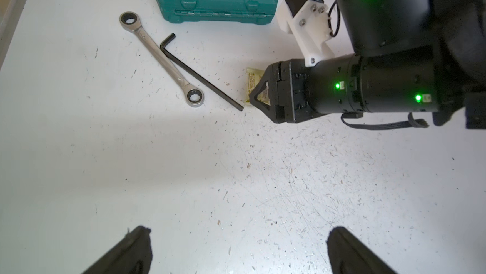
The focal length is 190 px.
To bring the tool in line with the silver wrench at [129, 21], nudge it left.
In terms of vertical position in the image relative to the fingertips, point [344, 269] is further down.
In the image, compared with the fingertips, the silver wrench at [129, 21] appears higher.
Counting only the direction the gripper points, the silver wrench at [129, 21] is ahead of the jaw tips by 35.4 cm.
